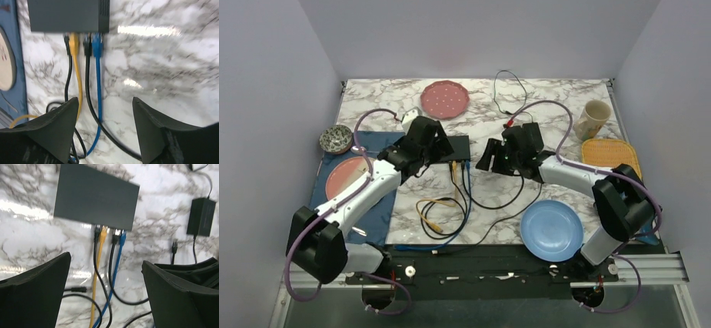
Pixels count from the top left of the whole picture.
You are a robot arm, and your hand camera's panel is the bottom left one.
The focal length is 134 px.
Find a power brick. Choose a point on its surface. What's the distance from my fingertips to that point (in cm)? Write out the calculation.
Where the fingertips would meet: at (104, 264), depth ≈ 14.9 cm
Power brick: at (202, 217), depth ≈ 36.5 cm
Ahead = object depth - fingertip depth = 36.5 - 14.9 = 21.6 cm
Right of the fingertips ≈ 25.9 cm
Down from the fingertips ≈ -10.3 cm
Total distance = sqrt(ahead^2 + right^2 + down^2) = sqrt(21.6^2 + 25.9^2 + (-10.3)^2) = 35.3 cm
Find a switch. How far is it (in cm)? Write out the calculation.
Position in the image: (95, 196)
Edge pixels: (57, 188), (136, 204)
Size in the image = sqrt((136 - 57)^2 + (204 - 188)^2) = 81 px
True size ≈ 15.6 cm
Distance = focal length * true size / size in the image = 134 * 15.6 / 81 = 25.8 cm
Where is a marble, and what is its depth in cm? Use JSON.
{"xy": [34, 236], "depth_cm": 23.8}
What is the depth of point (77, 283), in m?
0.283
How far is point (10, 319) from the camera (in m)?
0.065
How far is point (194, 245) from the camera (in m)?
0.411
